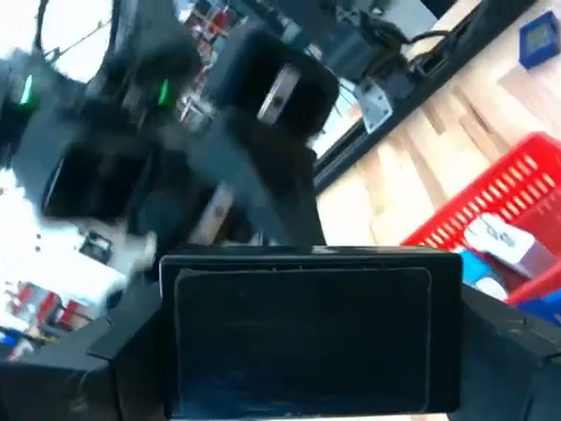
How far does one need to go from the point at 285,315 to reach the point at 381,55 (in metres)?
0.52

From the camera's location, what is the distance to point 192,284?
0.245ft

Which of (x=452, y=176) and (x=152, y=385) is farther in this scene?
(x=452, y=176)

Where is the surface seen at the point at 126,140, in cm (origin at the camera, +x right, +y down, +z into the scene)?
(-7.0, -3.2, 17.0)

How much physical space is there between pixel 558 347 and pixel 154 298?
0.07 m

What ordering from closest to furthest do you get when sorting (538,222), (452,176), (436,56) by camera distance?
(538,222) → (452,176) → (436,56)

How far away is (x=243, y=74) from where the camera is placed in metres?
0.16

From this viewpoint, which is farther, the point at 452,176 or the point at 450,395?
the point at 452,176

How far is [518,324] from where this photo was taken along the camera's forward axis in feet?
0.23

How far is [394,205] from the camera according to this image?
498mm

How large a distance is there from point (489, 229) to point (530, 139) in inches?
3.18

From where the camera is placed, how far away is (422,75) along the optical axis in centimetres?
56.4

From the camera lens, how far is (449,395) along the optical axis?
3.15 inches

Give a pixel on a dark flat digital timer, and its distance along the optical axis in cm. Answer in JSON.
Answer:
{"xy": [311, 333], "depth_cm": 7.6}

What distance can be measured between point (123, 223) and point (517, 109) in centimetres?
42.2

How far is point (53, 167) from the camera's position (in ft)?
0.50

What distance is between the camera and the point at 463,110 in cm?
48.5

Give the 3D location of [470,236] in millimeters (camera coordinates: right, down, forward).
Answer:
(159, 22, 320)
